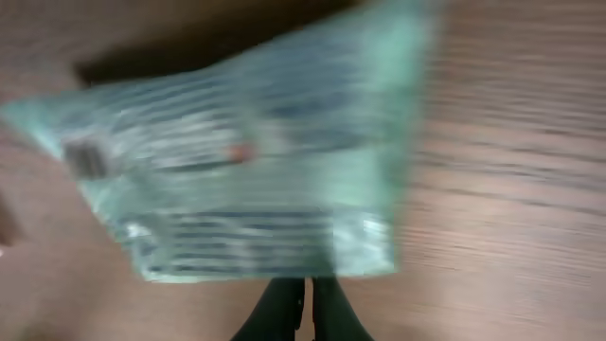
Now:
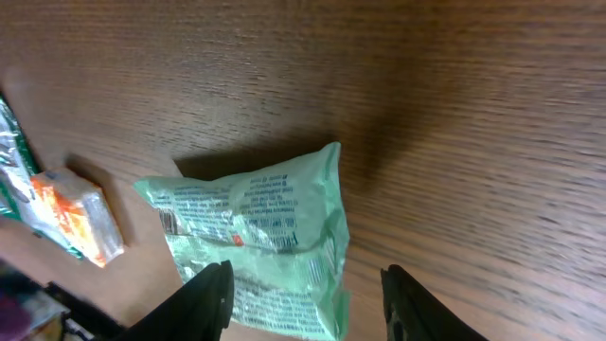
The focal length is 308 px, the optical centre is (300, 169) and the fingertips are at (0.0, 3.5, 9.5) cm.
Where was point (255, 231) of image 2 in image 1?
[283, 126]
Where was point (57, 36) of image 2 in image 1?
out of view
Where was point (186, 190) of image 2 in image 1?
[123, 94]
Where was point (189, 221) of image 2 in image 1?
[135, 145]
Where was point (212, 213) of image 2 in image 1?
[185, 118]
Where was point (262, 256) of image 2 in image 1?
[299, 164]
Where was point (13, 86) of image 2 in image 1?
out of view
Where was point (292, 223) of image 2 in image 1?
[354, 100]
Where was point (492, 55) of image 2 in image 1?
out of view
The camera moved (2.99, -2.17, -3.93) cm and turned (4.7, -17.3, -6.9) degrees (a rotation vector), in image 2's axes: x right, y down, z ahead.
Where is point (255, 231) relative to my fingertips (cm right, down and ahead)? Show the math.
In image 1: (283, 126)
Lens distortion: small
Corrected for the turn = (283, 126) rotated by (-4.7, 17.3, 6.9) degrees = (381, 155)
Parallax in x = 381 - 255 = 126 px
Pixels from centre = 381 - 300 = 81 px
Depth = (focal length · move right - pixels from centre · move ahead) / parallax = (308 · 2.99 - 81 · (-3.93)) / 126 = (920.92 - (-318.33)) / 126 = 1239.25 / 126 = 9.8 cm
Right of the camera = (x - centre x) · depth / focal length = (255 - 300) · 9.8 / 308 = -1.4 cm
Down from the camera = (y - centre y) · depth / focal length = (231 - 169) · 9.8 / 308 = 2.0 cm
Offset = (right, down, depth) - fingertips = (-1.4, 2.0, 9.8) - (0.0, 3.5, 9.5) = (-1.4, -1.5, 0.3) cm
Would closing now pinch that exact spot? maybe
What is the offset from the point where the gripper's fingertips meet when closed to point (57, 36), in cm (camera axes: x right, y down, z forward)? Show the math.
In image 1: out of view, so can't triangulate
Depth by eye ≈ 16.4 cm
Right of the camera ≈ -13.1 cm
Down from the camera ≈ -7.2 cm
Offset = (right, down, depth) - fingertips = (-13.1, -7.2, 16.4) - (0.0, 3.5, 9.5) = (-13.1, -10.7, 6.9) cm
Would closing now pinch that exact spot? no
